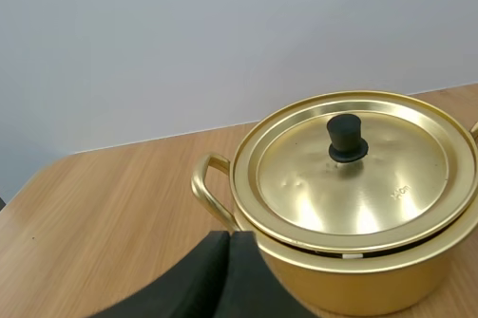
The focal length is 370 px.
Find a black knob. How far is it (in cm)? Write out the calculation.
Position in the image: (348, 147)
Edge pixels: (345, 113), (349, 162)
Size in pixels = √((349 - 345)² + (162 - 113)²) = 49 px
Physical size ≈ 3.2 cm
Distance from the camera = focal length · physical size / size in pixels = 370 · 3.2 / 49 = 24.2 cm
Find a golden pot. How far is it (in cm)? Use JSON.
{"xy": [358, 187], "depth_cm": 22.9}
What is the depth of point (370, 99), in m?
0.31
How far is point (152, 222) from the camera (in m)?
0.36
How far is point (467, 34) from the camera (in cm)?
44.2
